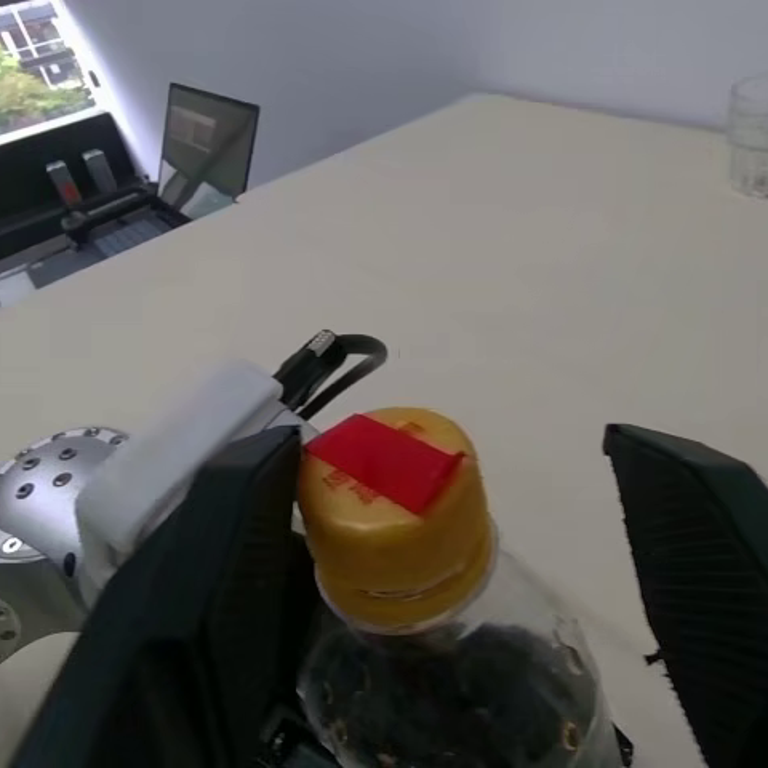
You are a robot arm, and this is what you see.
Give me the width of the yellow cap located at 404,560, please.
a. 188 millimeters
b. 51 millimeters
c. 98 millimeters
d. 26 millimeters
d
